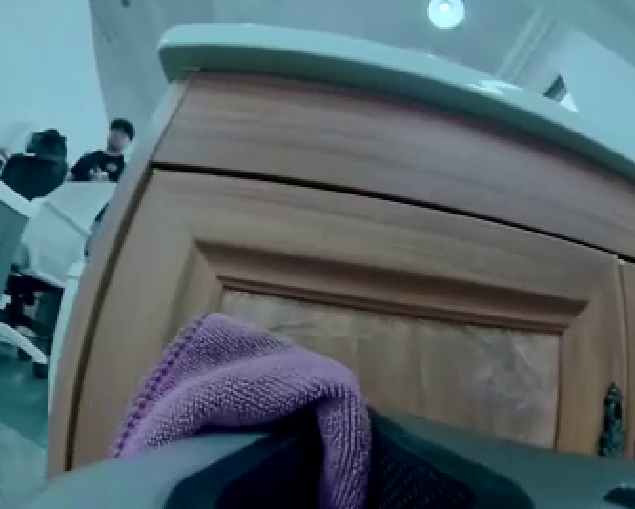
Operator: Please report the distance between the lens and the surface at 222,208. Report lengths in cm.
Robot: 12.5 centimetres
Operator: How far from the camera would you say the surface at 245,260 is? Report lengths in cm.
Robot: 12.1 centimetres
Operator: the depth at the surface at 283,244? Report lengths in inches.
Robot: 4.8 inches
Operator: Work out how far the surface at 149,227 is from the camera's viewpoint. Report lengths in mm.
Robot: 121 millimetres
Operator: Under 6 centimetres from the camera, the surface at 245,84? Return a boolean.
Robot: false
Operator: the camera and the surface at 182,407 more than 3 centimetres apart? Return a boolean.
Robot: true
